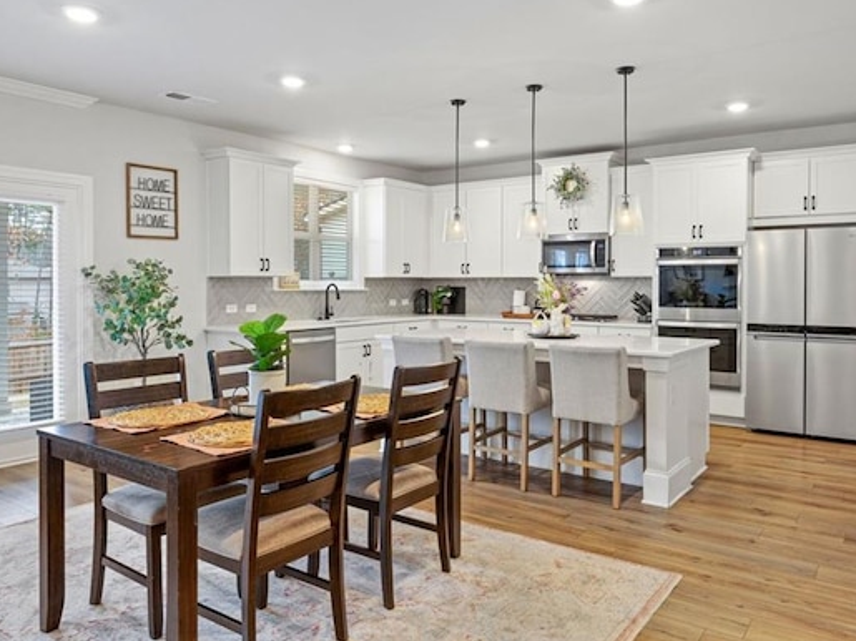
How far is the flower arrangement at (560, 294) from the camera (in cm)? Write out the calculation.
Edges: (535, 290), (586, 290)
Actual size: about 34.4 cm
Apparent size = 586 - 535 = 51 px
Focal length: about 690 px
Depth = focal length * actual size / apparent size = 690 * 34.4 / 51 = 465.4 cm
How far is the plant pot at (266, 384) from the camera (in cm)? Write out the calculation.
Edges: (247, 386), (285, 386)
Actual size: about 14.9 cm
Apparent size = 285 - 247 = 38 px
Depth = focal length * actual size / apparent size = 690 * 14.9 / 38 = 270.6 cm
